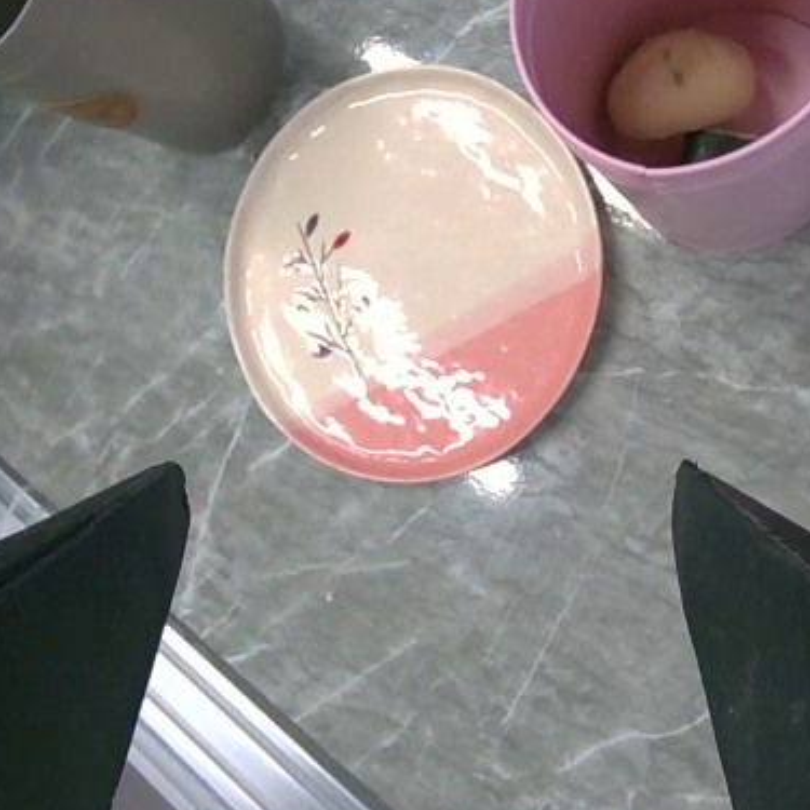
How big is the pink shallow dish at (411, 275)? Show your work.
Physical size ≈ 20.8 cm
Edges: (413, 68), (413, 482)
Size in the image = 482 - 68 = 414 px
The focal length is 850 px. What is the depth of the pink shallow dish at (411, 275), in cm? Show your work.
Distance = focal length × physical size / size in the image = 850 × 20.8 / 414 = 42.7 cm
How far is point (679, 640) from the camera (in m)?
0.388
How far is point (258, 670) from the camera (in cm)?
47.7
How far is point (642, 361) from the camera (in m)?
0.394
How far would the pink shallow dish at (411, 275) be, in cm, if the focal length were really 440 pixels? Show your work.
Distance = focal length × physical size / size in the image = 440 × 20.8 / 414 = 22.1 cm
